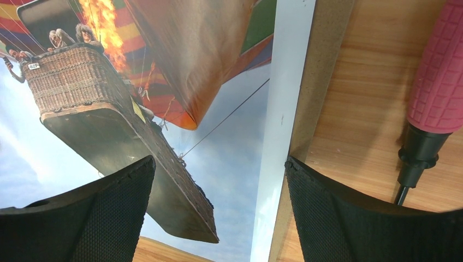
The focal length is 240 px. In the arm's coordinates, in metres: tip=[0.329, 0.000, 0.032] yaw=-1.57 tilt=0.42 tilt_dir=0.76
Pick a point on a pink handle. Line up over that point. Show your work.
Pink handle: pixel (434, 114)
Spot straight below the gripper: (226, 148)
Offset right in the image ≈ 0.098 m
Offset up in the image ≈ 0.049 m
Image right, in the arm's axes = (cos(yaw), sin(yaw)) = (cos(-1.57), sin(-1.57)) = (0.001, -1.000)
Image up, in the arm's axes = (-sin(yaw), cos(yaw)) = (1.000, 0.001)
Move = offset right · image right + offset up · image up = 0.098 · (0.001, -1.000) + 0.049 · (1.000, 0.001) = (0.049, -0.098) m
Target = tip + move = (0.329, 0.000) + (0.049, -0.098) = (0.378, -0.098) m
Length of the move = √(0.049² + (-0.098)²) = 0.110 m
Lined up already (within 0.02 m)? 0.110 ≥ 0.02, so no
